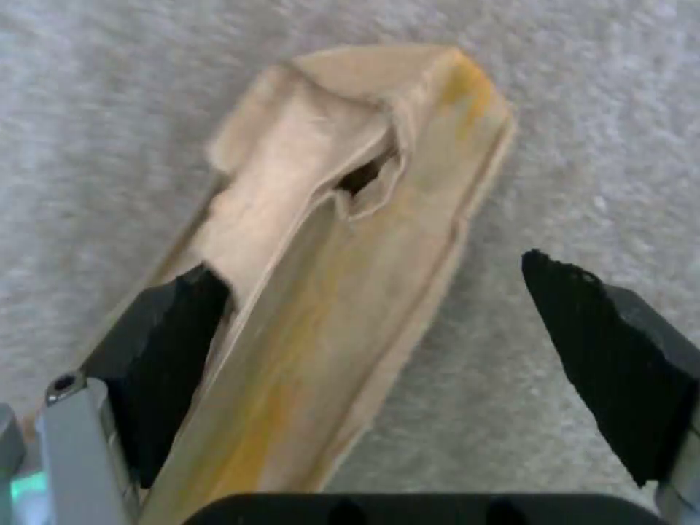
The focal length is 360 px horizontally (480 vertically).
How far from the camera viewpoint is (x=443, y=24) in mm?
131

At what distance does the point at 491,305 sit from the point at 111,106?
0.150 m

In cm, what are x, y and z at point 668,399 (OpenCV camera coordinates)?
(6.7, 2.2, 7.4)

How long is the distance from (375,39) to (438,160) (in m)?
0.041

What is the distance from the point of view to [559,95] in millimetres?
131

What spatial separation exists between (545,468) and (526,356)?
32 mm

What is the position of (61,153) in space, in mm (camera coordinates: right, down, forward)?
(-106, -30, 129)

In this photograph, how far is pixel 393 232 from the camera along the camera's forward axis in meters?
0.125

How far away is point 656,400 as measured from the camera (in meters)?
0.077

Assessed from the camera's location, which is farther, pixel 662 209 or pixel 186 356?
pixel 662 209

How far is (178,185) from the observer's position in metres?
0.129

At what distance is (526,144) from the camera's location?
131mm

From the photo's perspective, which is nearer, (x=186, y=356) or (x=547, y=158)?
(x=186, y=356)

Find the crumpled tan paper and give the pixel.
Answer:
[343,292]

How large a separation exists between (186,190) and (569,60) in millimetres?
147

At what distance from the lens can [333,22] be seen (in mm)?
131

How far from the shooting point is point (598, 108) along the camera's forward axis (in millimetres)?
132
